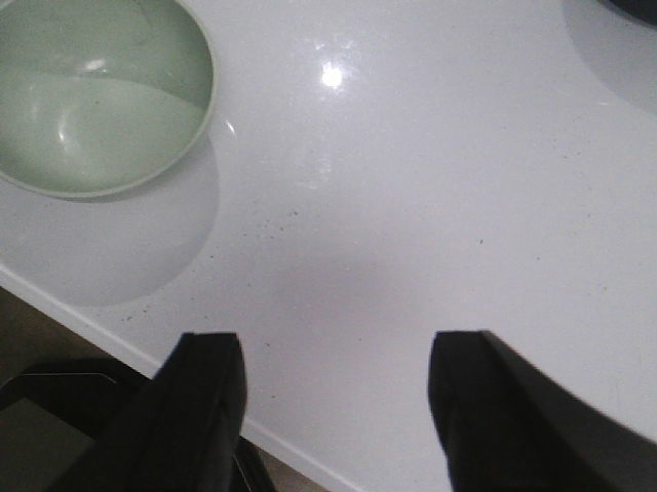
I need the actual distance from the spot at pixel (320, 445) to the green bowl at (91, 91), not the on-screen one.
It's about 250 millimeters.
For this image, determine the depth of the green bowl at (91, 91).
Depth: 312 millimeters.
Distance of the spot at pixel (215, 163) from the lens?
Around 320 millimeters.
